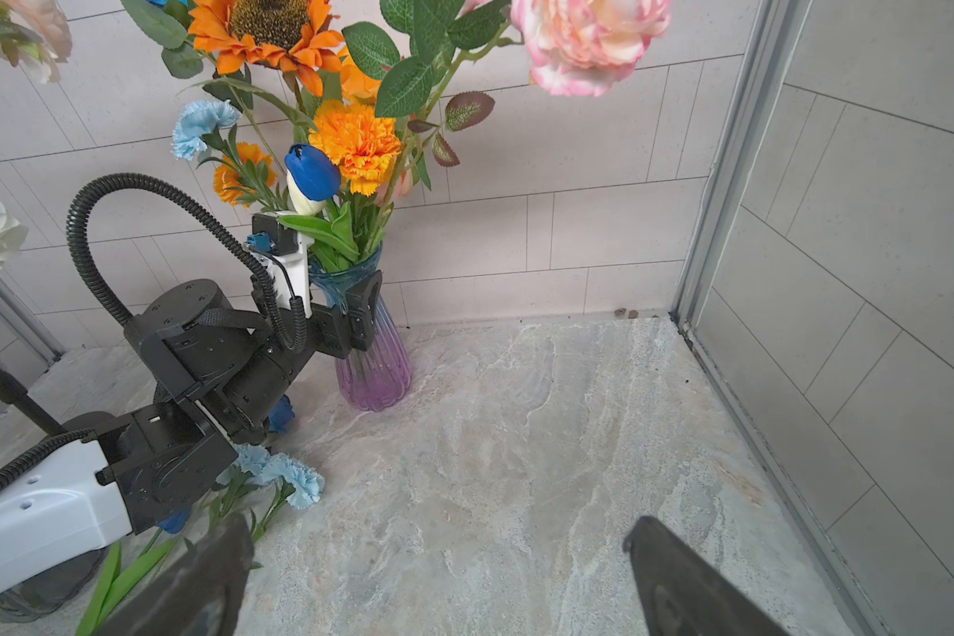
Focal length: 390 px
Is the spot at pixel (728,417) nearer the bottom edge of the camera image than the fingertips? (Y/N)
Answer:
N
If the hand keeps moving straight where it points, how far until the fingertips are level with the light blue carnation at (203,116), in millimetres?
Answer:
295 millimetres
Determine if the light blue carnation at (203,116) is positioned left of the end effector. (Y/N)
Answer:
Y
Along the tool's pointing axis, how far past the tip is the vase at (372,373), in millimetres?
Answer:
349 millimetres
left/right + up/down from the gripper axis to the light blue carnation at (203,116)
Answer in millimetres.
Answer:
204 millimetres left; 75 millimetres up
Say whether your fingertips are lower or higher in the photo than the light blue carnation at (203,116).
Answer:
lower
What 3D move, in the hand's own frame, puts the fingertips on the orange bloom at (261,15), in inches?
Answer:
5 inches left; 5 inches up; 10 inches forward
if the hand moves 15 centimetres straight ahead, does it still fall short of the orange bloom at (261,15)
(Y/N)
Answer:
Y
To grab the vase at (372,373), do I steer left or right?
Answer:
left
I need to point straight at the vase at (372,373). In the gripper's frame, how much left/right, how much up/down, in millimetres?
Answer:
93 millimetres left; 209 millimetres down
